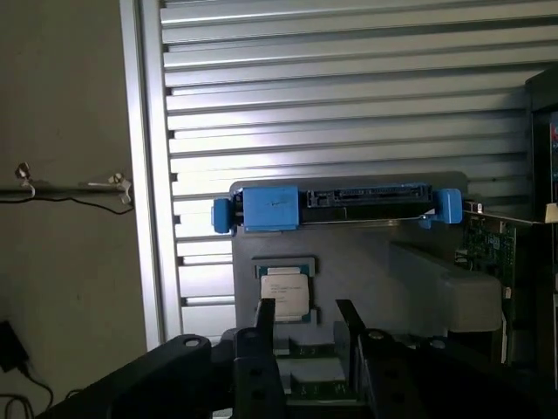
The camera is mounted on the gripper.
Can you tell if the spot at pixel (x=164, y=208) is closer to the camera than the spot at pixel (x=405, y=257)?
Answer: nope
Report the depth value at the spot at pixel (x=296, y=381). Answer in inches.
Answer: about 12.7 in
what depth is the spot at pixel (x=255, y=120) at
Answer in inches.
Answer: about 12.5 in
